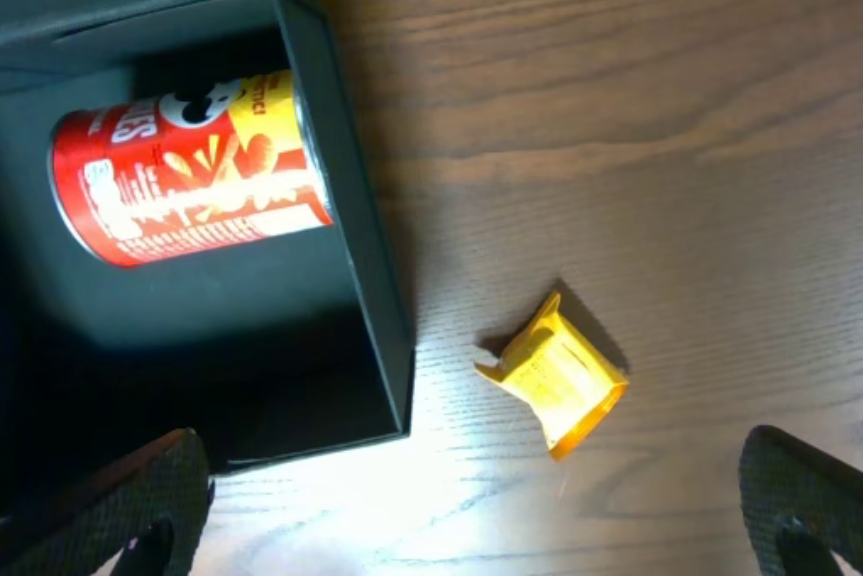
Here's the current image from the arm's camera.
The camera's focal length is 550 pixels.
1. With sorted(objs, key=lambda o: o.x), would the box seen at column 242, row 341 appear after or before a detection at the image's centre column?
before
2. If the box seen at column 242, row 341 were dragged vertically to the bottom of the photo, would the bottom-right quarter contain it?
no
